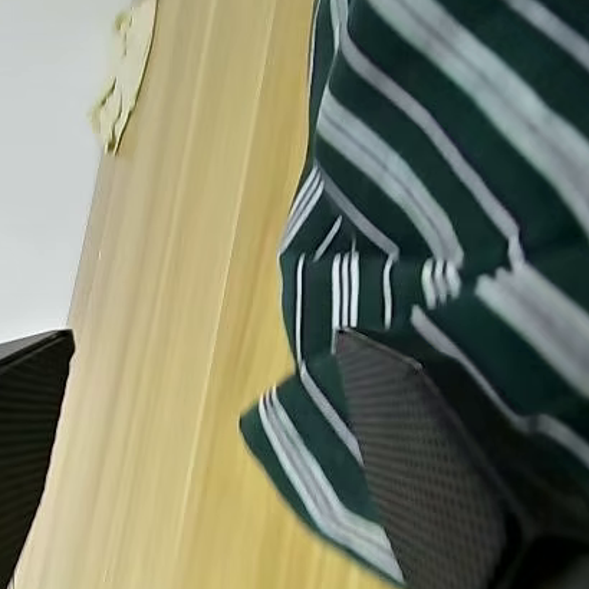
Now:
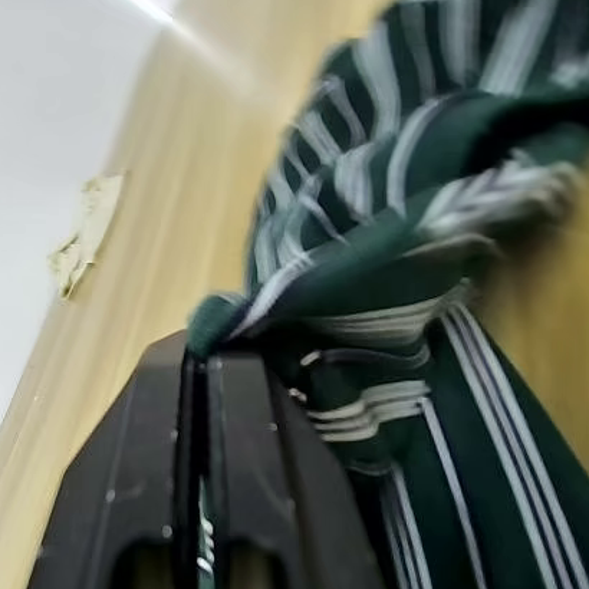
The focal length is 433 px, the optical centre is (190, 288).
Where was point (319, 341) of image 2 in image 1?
moved
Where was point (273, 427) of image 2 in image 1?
on the gripper
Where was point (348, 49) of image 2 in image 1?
moved
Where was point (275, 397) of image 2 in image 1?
on the gripper
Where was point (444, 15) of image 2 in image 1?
moved
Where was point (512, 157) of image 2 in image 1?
moved
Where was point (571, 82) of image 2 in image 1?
moved
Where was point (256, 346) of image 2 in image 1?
on the gripper
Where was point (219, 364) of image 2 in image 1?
on the gripper
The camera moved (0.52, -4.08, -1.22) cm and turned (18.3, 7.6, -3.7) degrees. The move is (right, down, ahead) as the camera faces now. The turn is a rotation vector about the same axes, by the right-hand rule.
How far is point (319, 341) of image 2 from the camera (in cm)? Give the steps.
Same point in image 1: it moved, so can't triangulate
Depth ≈ 8.7 cm
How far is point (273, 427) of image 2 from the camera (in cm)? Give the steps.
Same point in image 1: it moves with the camera, so can't triangulate
Depth ≈ 6.0 cm
